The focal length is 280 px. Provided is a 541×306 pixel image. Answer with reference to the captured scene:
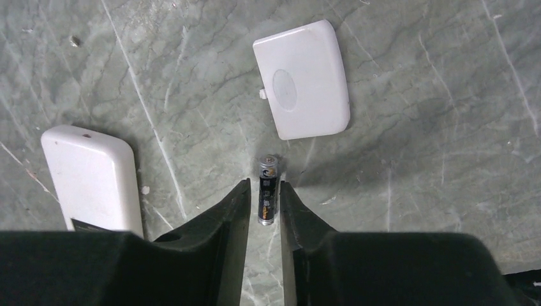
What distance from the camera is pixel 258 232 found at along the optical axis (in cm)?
17.8

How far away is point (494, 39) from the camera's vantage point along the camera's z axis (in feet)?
0.340

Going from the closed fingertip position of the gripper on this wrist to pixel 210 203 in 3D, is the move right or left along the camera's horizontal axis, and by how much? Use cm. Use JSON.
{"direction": "left", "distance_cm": 3.6}

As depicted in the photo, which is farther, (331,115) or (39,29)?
(39,29)

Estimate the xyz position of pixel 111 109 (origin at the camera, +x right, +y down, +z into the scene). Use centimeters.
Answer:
(-9.6, -2.5, 16.1)

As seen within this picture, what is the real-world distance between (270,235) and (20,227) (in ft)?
0.764

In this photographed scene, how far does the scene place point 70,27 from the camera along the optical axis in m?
0.143

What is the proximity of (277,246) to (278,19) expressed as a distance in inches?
5.23

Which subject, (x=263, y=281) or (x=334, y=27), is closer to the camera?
(x=334, y=27)

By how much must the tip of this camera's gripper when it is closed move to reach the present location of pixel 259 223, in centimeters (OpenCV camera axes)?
(-0.4, 2.6, 2.4)

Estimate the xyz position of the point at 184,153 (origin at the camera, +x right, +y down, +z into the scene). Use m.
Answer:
(-0.053, 0.001, 0.162)

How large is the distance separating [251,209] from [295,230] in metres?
0.093

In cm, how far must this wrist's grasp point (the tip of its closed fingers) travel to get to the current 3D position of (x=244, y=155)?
2.1

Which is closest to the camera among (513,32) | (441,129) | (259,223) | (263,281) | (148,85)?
(513,32)

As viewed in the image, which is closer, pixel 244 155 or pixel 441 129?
pixel 441 129

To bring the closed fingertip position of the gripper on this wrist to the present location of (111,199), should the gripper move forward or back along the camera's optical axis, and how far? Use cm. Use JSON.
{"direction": "forward", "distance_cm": 2.0}

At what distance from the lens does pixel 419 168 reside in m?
0.134

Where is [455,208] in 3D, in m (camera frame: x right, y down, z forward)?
(0.091, 0.028, 0.138)

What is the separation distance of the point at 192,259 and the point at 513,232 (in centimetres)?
16.1

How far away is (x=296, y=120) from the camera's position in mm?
132

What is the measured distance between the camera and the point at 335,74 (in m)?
0.116

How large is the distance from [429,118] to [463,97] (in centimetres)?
1.5

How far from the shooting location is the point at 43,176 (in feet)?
0.668

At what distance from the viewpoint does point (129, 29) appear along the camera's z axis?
136 millimetres

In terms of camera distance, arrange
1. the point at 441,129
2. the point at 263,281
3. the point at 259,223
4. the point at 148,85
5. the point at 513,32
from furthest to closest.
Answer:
the point at 263,281 → the point at 259,223 → the point at 148,85 → the point at 441,129 → the point at 513,32

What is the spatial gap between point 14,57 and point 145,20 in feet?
0.310

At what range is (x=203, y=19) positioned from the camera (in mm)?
126
